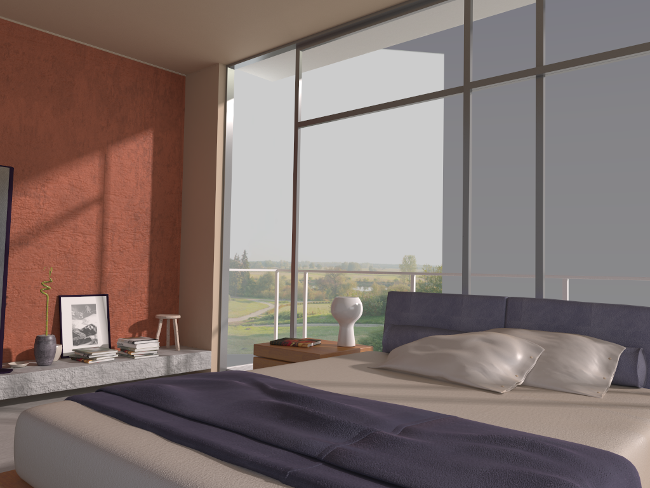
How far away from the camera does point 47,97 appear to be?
16.4 ft

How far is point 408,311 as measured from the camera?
3.68 m

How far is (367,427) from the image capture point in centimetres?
169

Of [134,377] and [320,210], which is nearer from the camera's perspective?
[134,377]

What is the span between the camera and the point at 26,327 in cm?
483

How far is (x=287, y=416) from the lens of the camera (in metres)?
1.85

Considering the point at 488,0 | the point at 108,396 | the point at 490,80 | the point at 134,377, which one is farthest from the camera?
the point at 134,377

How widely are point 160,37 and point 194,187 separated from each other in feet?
4.93

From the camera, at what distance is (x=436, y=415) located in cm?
199

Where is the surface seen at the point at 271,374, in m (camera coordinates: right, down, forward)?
(-0.26, 0.65, 2.81)

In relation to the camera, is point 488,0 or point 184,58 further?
point 184,58

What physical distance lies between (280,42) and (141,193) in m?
2.03

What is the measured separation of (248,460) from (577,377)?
1721 millimetres

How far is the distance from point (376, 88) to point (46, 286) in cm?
2064

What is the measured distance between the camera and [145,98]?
225 inches

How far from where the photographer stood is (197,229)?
19.0 ft

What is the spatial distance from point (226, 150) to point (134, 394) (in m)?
3.84

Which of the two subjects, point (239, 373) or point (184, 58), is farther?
point (184, 58)

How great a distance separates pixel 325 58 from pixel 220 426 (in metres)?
4.43

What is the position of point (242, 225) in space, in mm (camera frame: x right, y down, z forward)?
(-3304, -747, 22449)

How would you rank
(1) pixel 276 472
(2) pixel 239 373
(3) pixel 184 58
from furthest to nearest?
(3) pixel 184 58 → (2) pixel 239 373 → (1) pixel 276 472

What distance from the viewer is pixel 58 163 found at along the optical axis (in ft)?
16.6

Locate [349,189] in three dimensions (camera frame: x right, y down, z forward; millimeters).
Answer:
(1007, -2237, 23199)
